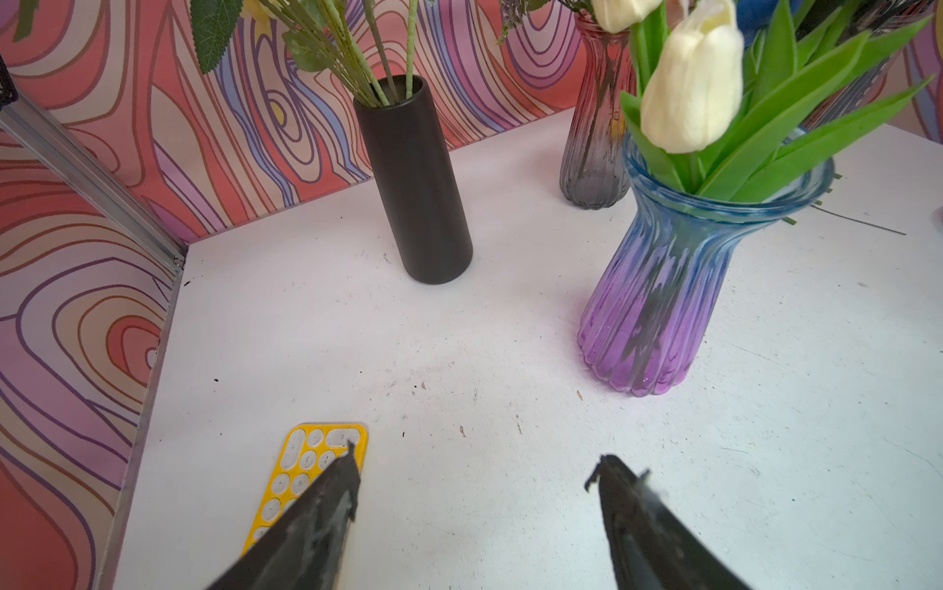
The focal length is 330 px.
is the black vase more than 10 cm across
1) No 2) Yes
1
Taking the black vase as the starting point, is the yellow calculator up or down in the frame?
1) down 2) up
1
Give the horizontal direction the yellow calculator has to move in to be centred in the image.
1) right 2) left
1
